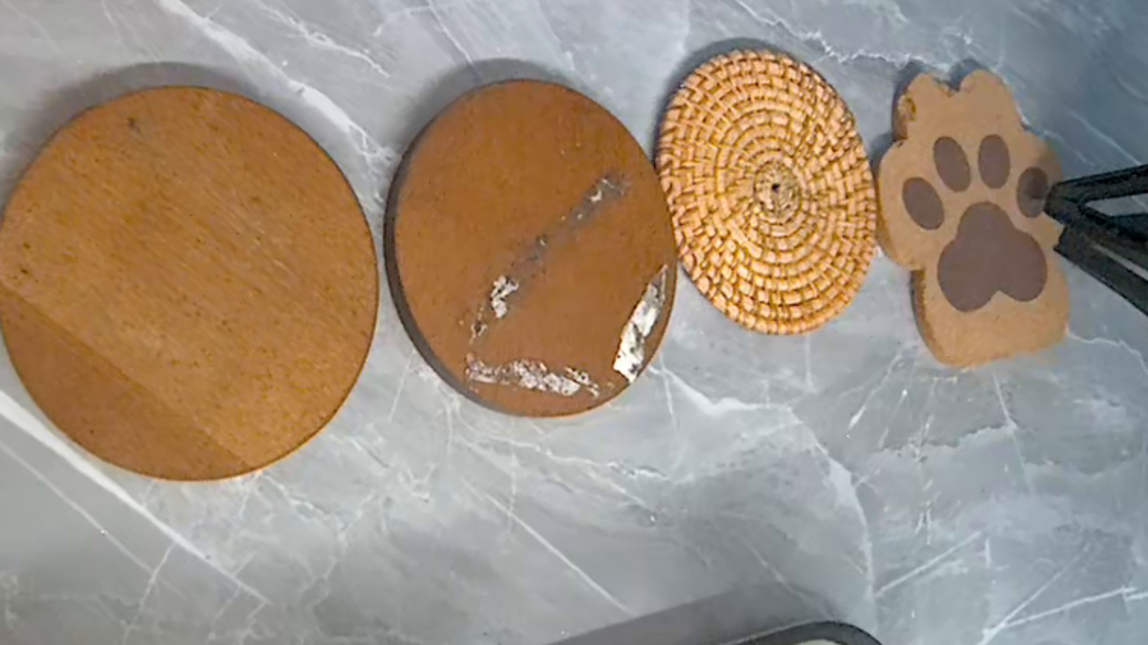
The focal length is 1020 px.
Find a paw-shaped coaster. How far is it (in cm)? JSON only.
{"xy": [969, 215], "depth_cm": 44.6}
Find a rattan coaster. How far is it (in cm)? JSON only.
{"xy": [765, 192], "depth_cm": 40.2}
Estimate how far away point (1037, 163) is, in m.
0.470
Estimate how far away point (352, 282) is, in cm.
31.9
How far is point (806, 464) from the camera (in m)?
0.398
